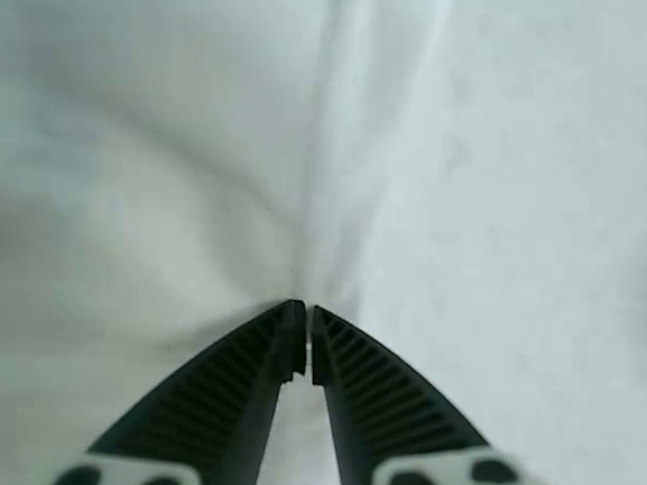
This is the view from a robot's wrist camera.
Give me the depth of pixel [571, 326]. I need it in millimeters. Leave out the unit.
138
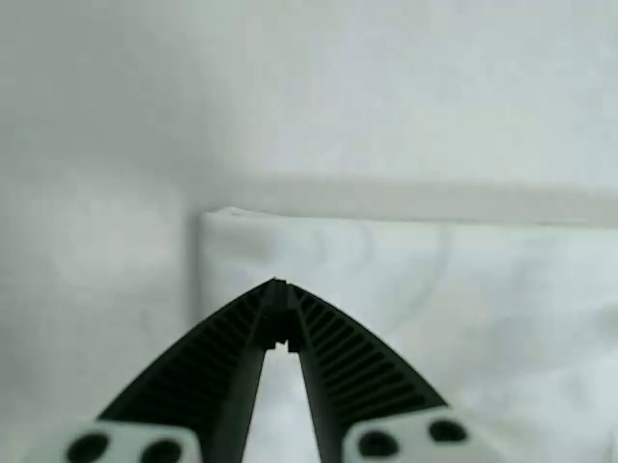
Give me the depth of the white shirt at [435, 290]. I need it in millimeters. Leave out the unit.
170
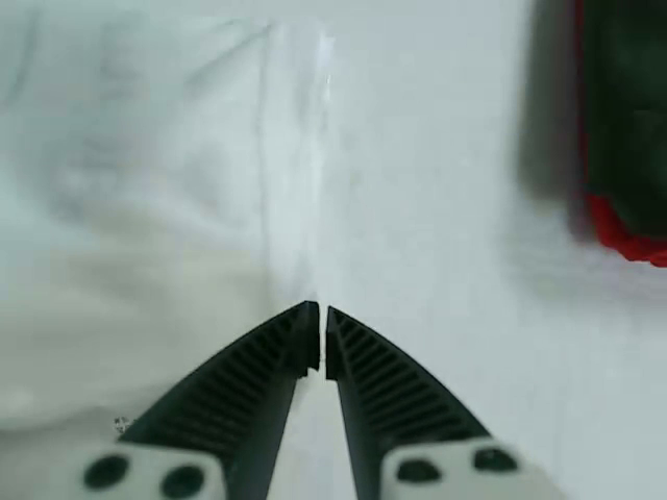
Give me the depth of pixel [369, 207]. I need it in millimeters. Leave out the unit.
180
